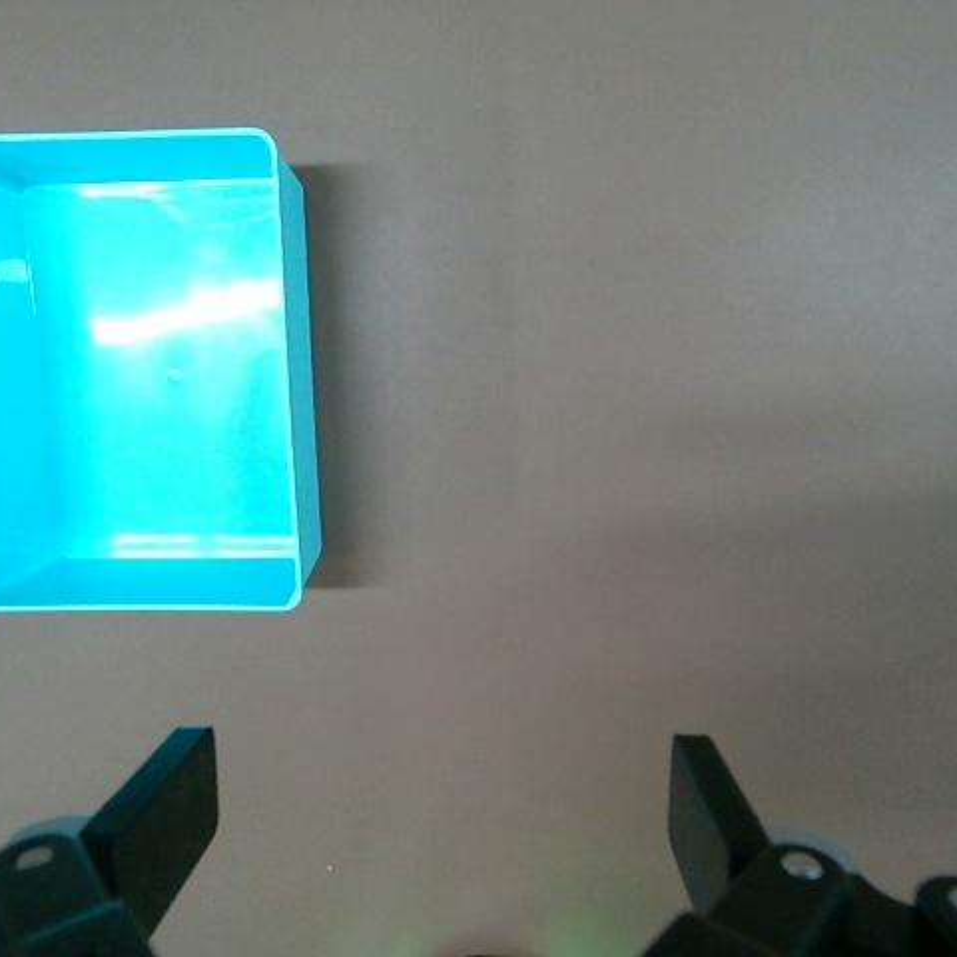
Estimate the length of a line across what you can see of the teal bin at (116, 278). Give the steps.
True size: about 32.5 cm
Edge pixels: (104, 135), (127, 607)
Apparent size = sqrt((127 - 104)^2 + (607 - 135)^2) = 473 px
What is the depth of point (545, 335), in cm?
60.2
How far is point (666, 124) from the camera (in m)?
0.572
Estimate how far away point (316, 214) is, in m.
0.588
